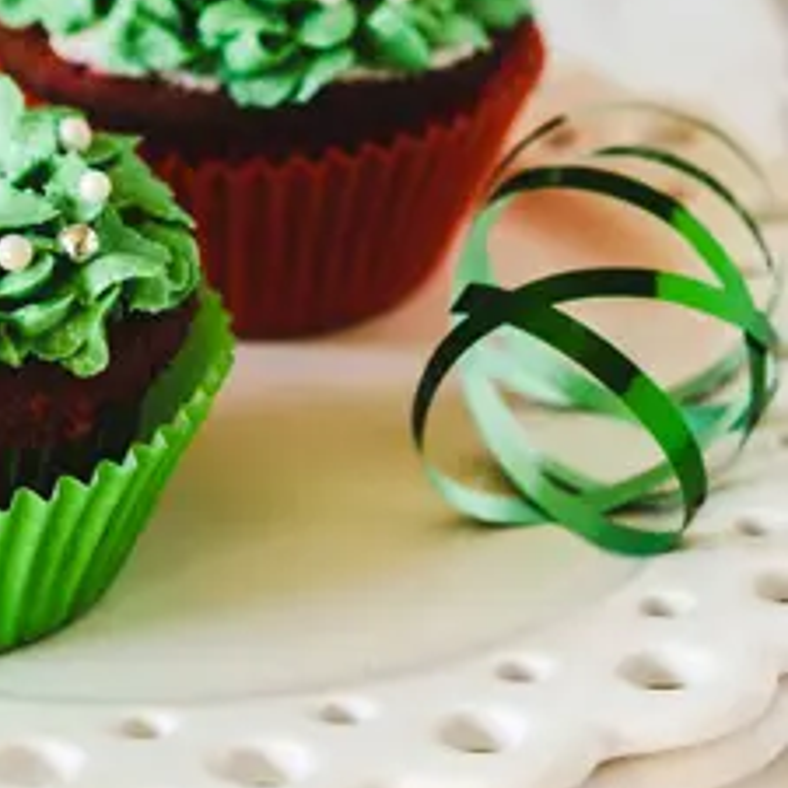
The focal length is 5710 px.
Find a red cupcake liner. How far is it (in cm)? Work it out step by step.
Location: (334, 201)
Opposite edges: (201, 236), (502, 152)
Size in pixels = √((502 − 201)² + (236 − 152)²) = 313 px
Actual size ≈ 3.8 cm
Depth = focal length × actual size ÷ size in pixels = 5710 × 3.8 ÷ 313 = 69.3 cm
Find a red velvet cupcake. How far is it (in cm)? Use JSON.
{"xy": [274, 50], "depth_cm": 68.9}
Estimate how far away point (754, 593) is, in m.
0.62
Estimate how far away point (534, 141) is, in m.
0.71
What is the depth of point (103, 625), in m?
0.64
